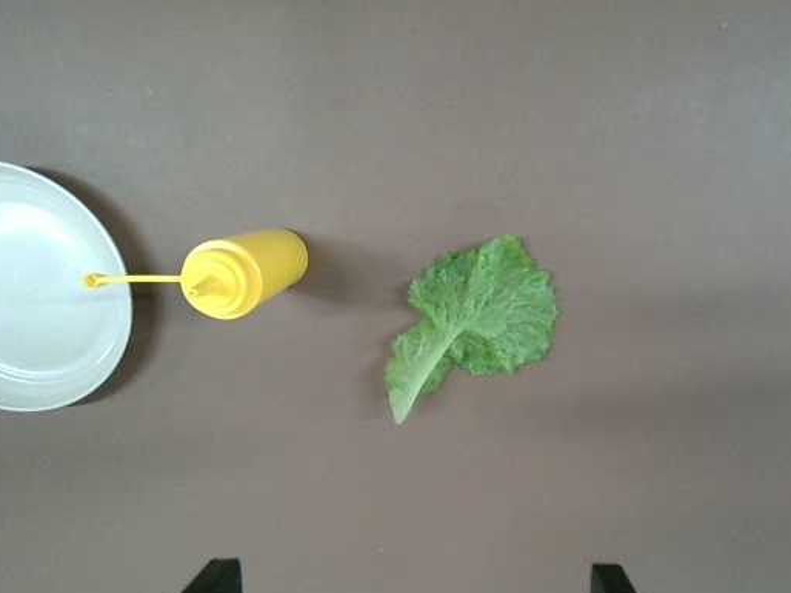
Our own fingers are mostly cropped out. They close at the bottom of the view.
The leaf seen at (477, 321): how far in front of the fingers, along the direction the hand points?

It's 33.0 centimeters.

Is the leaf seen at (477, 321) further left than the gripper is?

no

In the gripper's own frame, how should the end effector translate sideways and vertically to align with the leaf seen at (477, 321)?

The gripper should go 2.8 centimeters right and 5.3 centimeters up.

